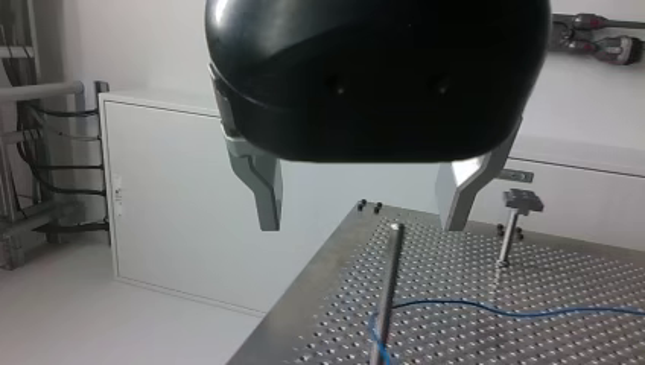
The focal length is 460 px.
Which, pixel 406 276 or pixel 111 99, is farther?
pixel 111 99

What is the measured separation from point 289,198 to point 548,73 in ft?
2.75

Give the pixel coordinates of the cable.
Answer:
(495, 311)

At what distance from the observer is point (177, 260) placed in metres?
1.65

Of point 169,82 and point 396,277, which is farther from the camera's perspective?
point 169,82

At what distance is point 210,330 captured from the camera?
154.0 cm

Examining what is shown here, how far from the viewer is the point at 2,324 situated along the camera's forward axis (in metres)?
1.49

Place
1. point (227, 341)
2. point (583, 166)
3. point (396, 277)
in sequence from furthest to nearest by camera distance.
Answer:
point (227, 341)
point (583, 166)
point (396, 277)

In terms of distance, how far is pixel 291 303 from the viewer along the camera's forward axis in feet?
1.72

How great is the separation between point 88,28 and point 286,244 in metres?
1.13

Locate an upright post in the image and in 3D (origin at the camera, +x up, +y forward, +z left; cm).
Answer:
(388, 289), at (-7.5, 37.3, -4.9)

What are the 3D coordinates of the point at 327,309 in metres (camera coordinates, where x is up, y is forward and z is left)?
(-0.126, 0.518, 0.000)

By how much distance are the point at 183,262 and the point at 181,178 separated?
0.32 metres

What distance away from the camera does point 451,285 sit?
1.952ft

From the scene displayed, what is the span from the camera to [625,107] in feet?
4.24

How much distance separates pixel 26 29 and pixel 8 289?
953mm

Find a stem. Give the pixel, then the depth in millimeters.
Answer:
(508, 233), 649 millimeters

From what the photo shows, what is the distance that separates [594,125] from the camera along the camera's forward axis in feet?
4.37

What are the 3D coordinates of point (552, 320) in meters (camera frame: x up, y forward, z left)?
(-0.143, 0.537, -0.260)

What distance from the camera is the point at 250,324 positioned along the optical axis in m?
1.59
